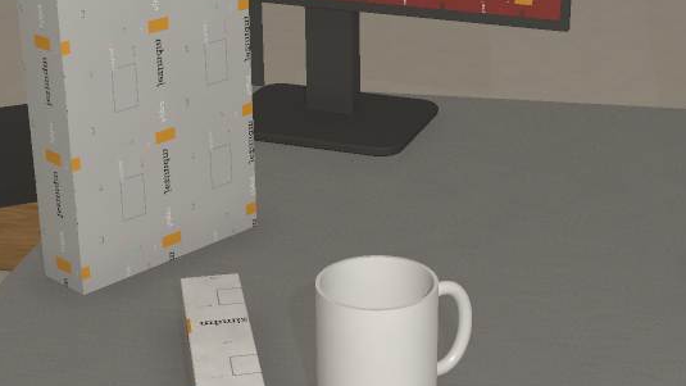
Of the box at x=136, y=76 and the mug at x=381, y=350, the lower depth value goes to the mug.
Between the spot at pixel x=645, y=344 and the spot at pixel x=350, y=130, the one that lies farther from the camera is the spot at pixel x=350, y=130.
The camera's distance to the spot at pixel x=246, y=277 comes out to 115.5 cm.
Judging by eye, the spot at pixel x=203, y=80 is 115.8 cm from the camera.
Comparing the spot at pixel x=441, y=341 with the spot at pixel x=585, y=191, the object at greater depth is the spot at pixel x=585, y=191.
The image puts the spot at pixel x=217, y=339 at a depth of 98.3 cm.
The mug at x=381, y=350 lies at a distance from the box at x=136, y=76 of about 35.7 cm.
